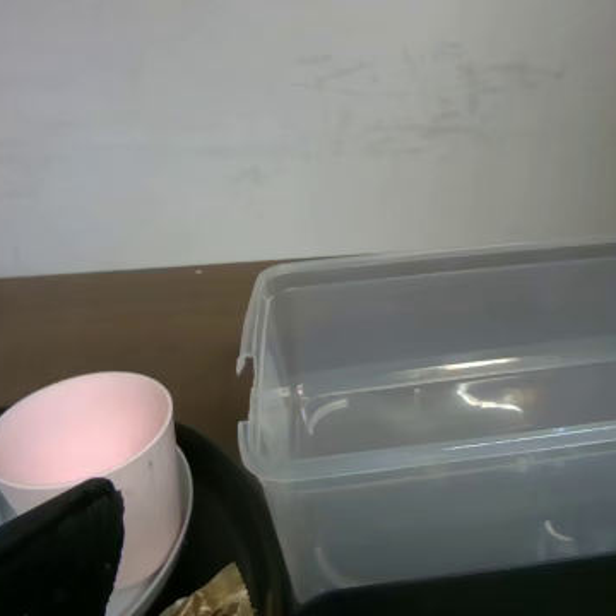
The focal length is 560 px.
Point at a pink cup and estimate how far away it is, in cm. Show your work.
Location: (88, 428)
Endpoints: (22, 400), (181, 516)
Size in pixels = sqrt((181 - 22)^2 + (516 - 400)^2) = 197 px
True size: about 9.3 cm
Depth = focal length * true size / size in pixels = 560 * 9.3 / 197 = 26.4 cm
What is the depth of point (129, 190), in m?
0.582
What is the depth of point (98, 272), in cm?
61.5
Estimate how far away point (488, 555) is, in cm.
24.8
